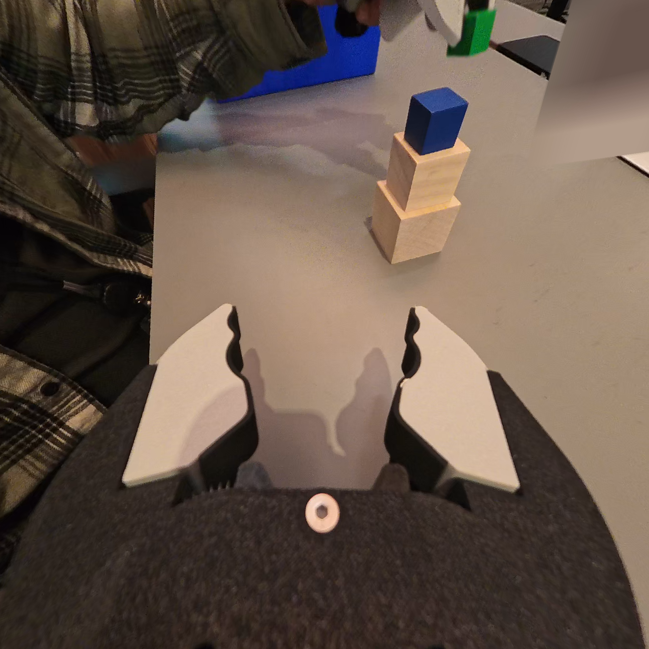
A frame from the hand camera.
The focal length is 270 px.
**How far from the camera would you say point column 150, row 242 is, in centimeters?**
37.3 centimeters.

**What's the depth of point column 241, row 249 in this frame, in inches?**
10.8 inches.

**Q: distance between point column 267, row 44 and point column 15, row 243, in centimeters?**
28.9 centimeters.

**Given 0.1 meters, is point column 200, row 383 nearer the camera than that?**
Yep.

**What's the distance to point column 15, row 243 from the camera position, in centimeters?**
22.7 centimeters.

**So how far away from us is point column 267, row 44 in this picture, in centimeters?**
26.3 centimeters.

